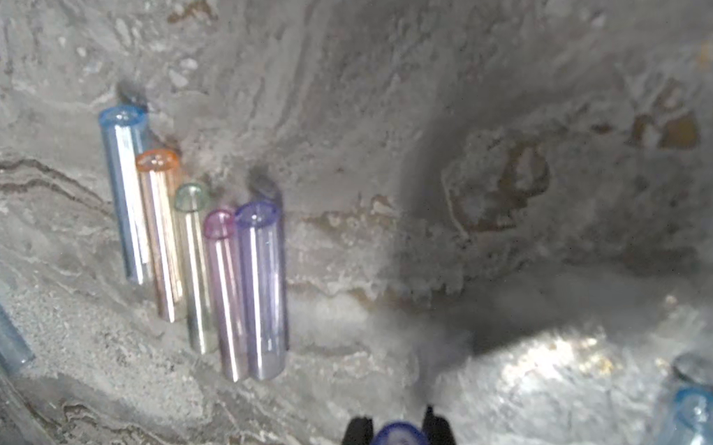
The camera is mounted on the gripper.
need distance the spot at pixel 262,21 to the spot at pixel 429,409
Answer in centimeters. A rough figure will do. Number only.
Answer: 9
How far is the spot at pixel 429,409 from where the picture was taken in centimeters? A rough figure will do. Number only.
Answer: 12
The spot at pixel 262,21 and the spot at pixel 499,43: which is further from the camera?
Answer: spot at pixel 262,21
ok so the spot at pixel 42,384 and the spot at pixel 409,128, which one is further away from the camera in this shot
Answer: spot at pixel 42,384
